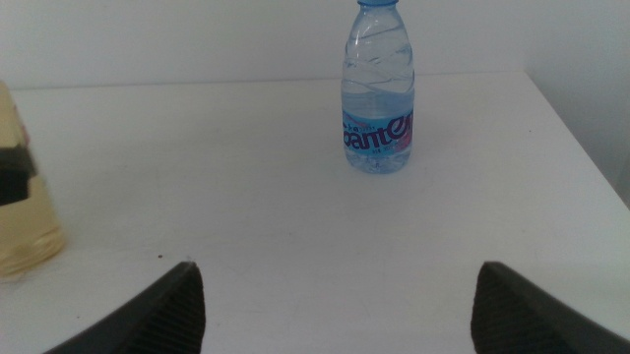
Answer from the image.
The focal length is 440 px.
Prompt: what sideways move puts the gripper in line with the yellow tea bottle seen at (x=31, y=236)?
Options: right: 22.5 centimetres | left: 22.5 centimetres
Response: left: 22.5 centimetres

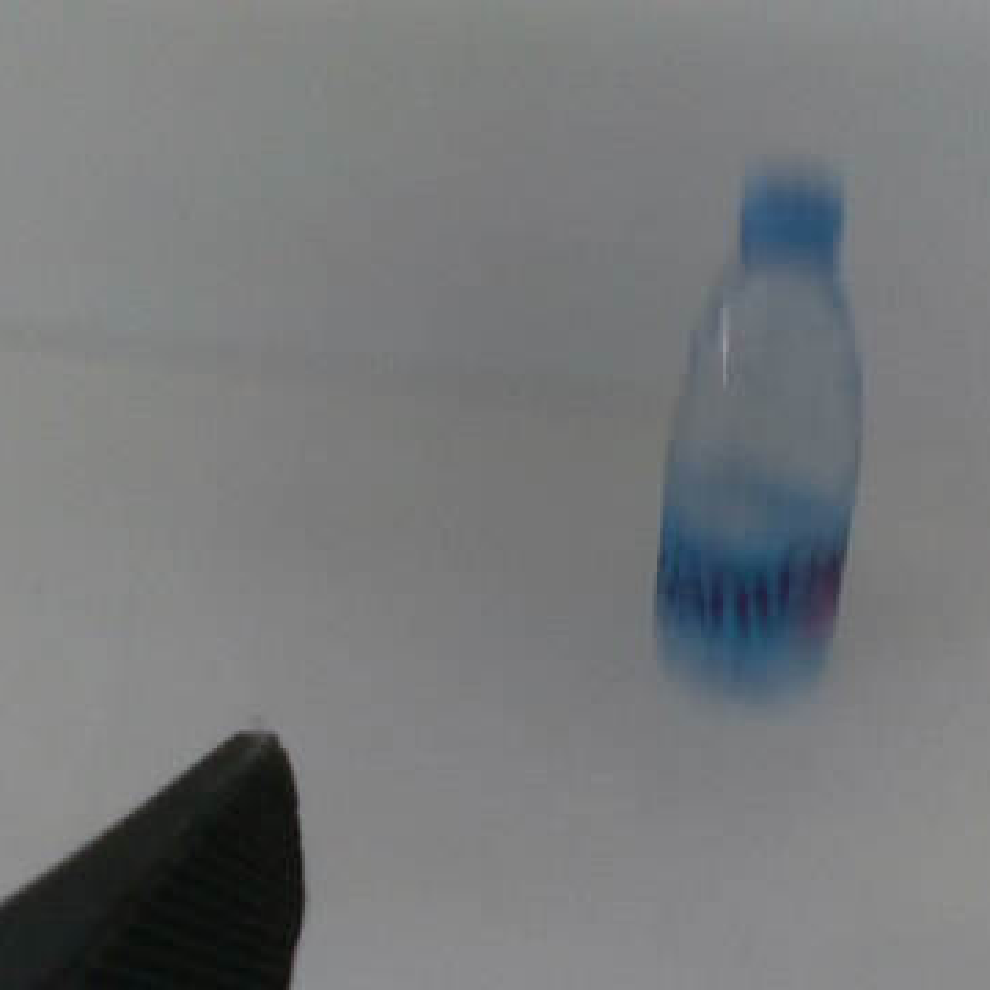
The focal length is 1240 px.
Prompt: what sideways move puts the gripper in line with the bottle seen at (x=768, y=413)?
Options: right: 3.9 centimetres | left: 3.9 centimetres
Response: right: 3.9 centimetres

